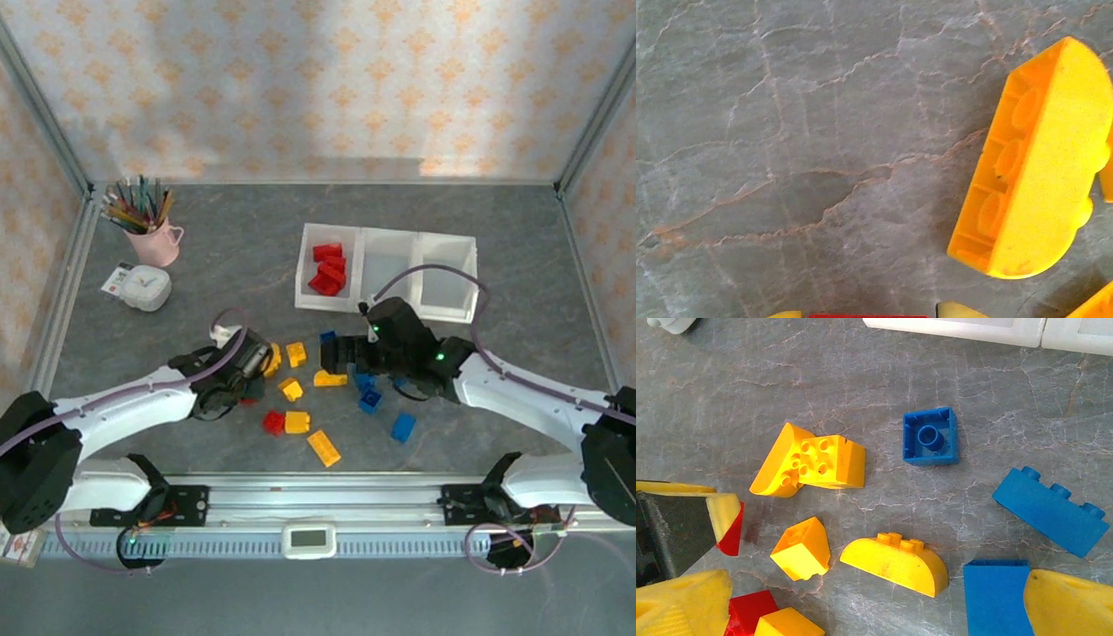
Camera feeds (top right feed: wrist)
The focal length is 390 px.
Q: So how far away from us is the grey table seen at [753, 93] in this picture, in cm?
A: Around 12.0 cm.
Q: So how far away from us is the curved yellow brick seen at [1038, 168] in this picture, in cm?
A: Around 9.7 cm.
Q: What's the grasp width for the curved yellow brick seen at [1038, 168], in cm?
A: Around 3.3 cm.
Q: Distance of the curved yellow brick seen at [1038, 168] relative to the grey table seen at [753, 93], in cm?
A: Around 8.4 cm.
